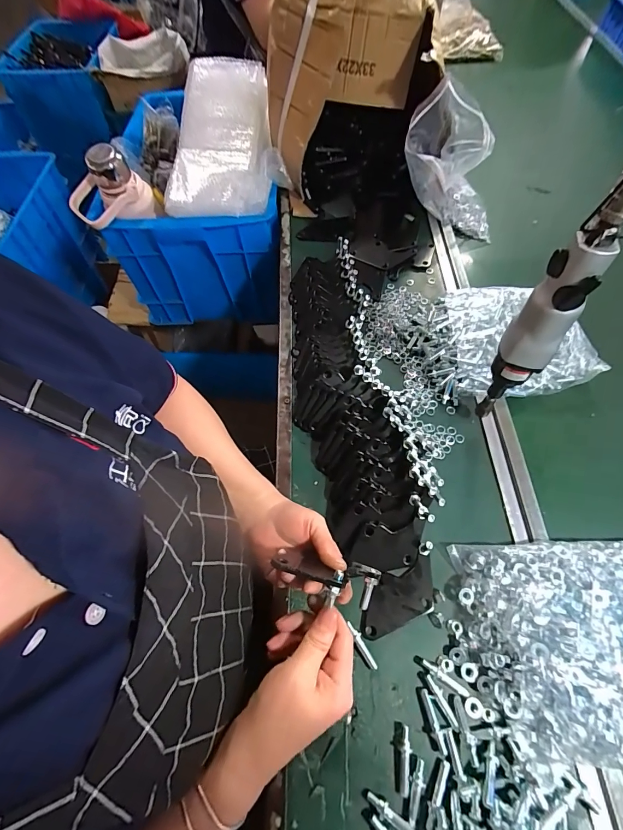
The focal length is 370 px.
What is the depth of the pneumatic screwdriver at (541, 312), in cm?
35.8
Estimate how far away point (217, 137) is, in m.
0.671
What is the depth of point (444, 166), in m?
0.577
